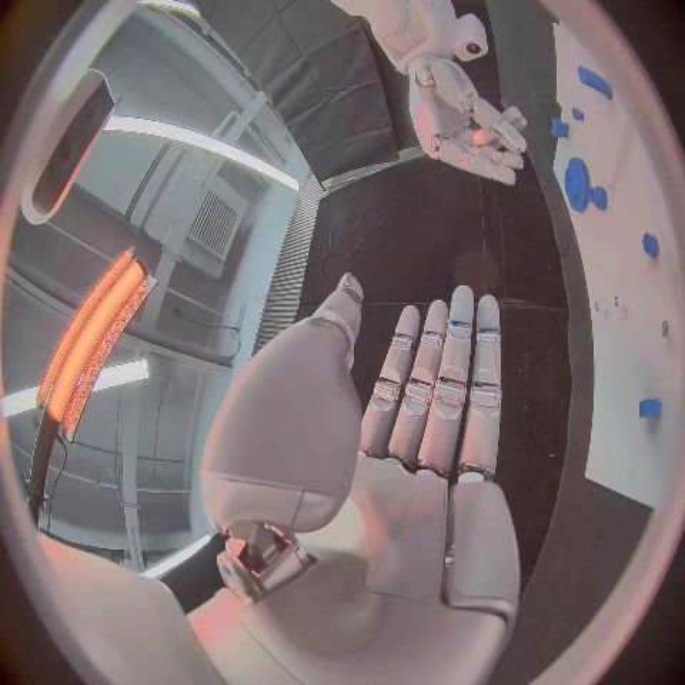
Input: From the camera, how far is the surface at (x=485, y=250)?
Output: 62.3 centimetres
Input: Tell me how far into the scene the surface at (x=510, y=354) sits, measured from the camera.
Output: 53.6 centimetres
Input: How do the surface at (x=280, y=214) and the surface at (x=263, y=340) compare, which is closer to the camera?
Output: the surface at (x=263, y=340)
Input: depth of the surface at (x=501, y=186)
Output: 58.7 centimetres
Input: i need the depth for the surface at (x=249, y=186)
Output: 200.9 centimetres
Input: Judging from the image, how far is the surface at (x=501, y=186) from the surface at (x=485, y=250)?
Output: 29.4 centimetres
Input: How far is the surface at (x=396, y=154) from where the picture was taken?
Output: 92.1 centimetres
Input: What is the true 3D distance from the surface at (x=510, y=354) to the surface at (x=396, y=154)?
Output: 104.2 centimetres
